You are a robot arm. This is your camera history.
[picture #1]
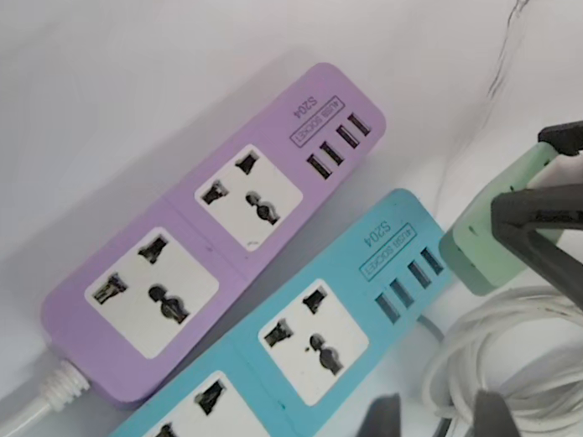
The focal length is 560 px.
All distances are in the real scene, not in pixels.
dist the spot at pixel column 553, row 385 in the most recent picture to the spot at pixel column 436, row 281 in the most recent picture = 91 mm
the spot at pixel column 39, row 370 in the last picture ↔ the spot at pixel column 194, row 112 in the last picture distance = 115 mm
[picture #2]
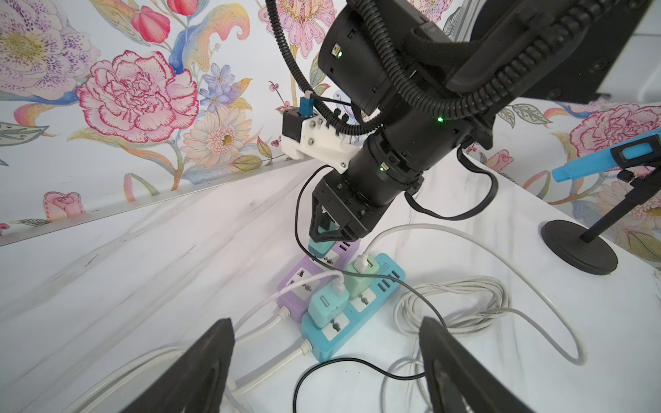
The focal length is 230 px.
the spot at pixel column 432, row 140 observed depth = 163 mm
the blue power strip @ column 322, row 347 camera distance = 255 mm
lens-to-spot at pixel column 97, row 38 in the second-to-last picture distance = 292 mm
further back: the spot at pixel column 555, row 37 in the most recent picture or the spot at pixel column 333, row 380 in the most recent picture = the spot at pixel column 333, row 380 in the most recent picture
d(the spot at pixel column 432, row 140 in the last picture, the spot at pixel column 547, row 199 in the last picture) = 650 mm
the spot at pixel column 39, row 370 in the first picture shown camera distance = 250 mm
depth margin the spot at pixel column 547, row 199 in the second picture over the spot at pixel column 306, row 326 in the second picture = 323 mm
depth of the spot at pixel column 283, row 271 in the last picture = 349 mm
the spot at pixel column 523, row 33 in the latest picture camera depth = 108 mm
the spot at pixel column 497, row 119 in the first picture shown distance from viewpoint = 341 mm
